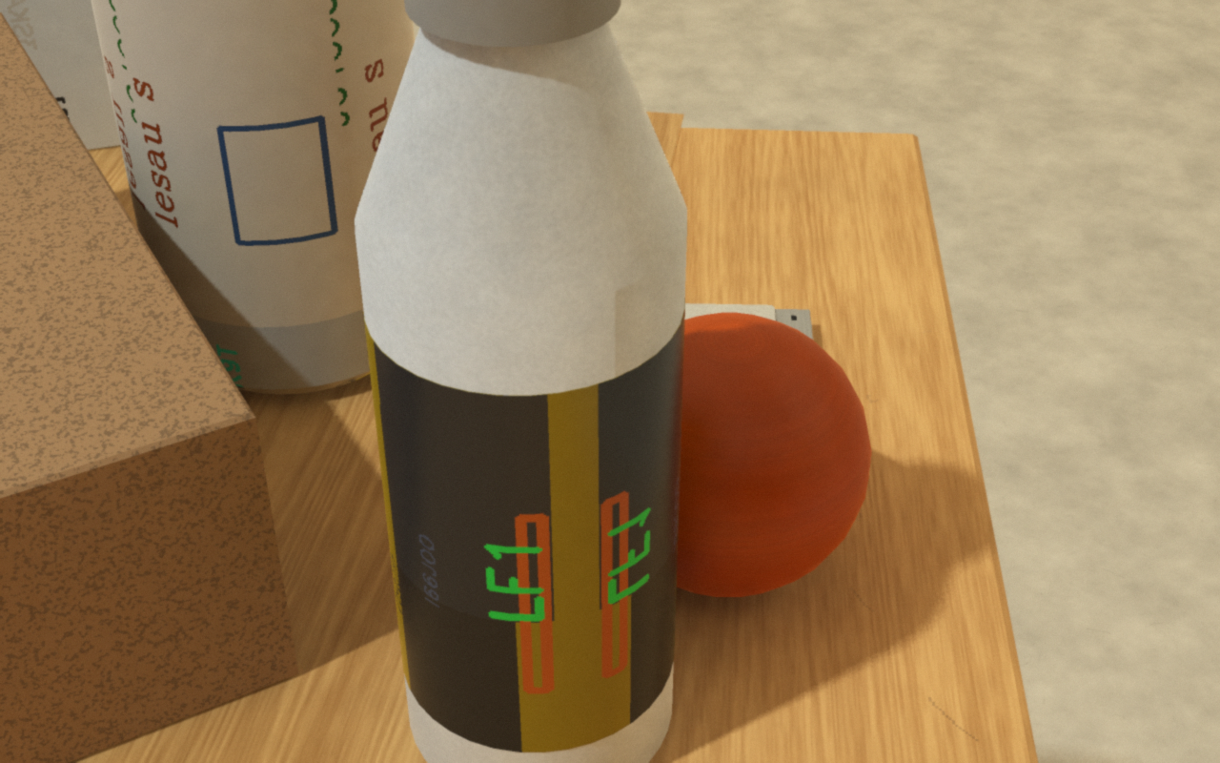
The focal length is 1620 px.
From the ball seen at (763, 456), how far is pixel (406, 455)?
about 7.6 cm
What distance separates the ball seen at (763, 456) from the camera?
about 29.7 cm
Tell me the depth offset from pixel (146, 369) to pixel (1058, 502).
about 112.7 cm
Looking at this photo, would you say pixel (406, 455) is nearer to the camera than pixel (96, 678)?
yes
What's the camera depth reading for pixel (250, 714)?
about 30.7 cm
Pixel (901, 583) or pixel (625, 758), which one's closer?
pixel (625, 758)
how far apart pixel (901, 583) and pixel (625, 758)
about 7.8 cm
